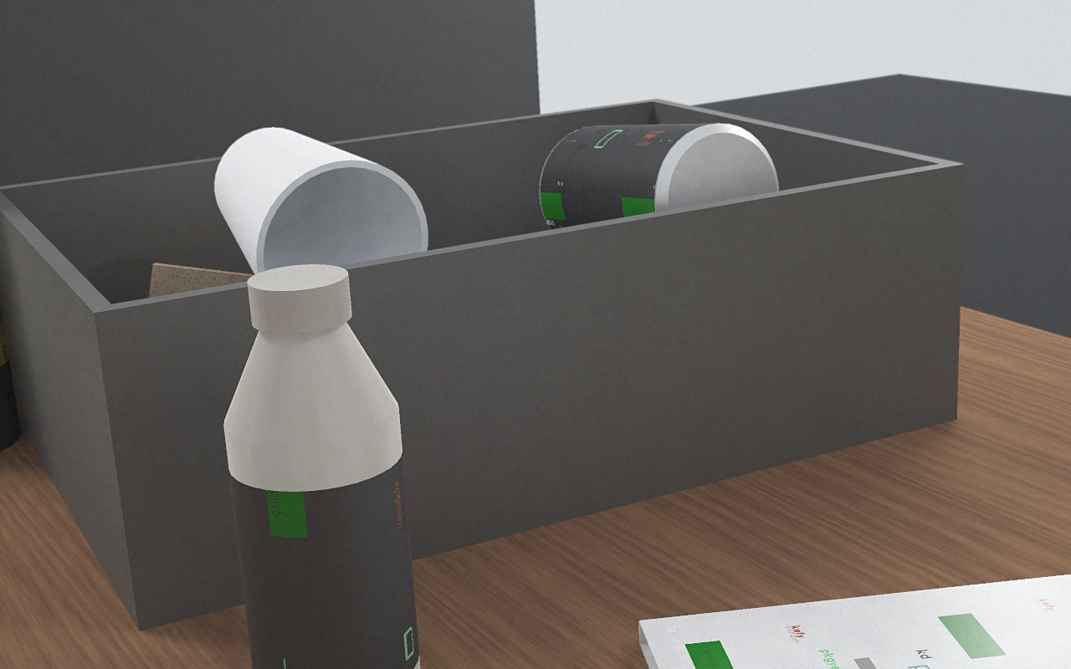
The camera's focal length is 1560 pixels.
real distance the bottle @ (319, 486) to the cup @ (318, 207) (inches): 12.0
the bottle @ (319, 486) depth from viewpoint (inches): 18.0
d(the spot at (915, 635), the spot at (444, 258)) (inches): 8.5
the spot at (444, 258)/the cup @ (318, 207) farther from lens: cup @ (318, 207)
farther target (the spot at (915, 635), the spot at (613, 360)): spot at (613, 360)
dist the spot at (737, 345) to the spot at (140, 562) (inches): 10.1
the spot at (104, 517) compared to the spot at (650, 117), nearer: spot at (104, 517)
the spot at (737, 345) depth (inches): 25.7
